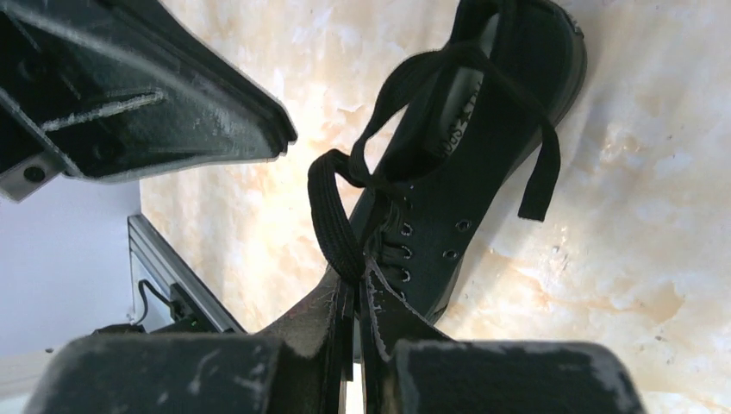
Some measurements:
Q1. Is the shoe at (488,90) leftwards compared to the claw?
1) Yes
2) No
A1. 2

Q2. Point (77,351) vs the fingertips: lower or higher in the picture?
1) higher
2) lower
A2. 2

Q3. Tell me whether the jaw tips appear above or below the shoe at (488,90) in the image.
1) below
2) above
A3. 1

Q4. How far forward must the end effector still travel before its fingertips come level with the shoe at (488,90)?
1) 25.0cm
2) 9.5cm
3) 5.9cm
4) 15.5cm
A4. 3

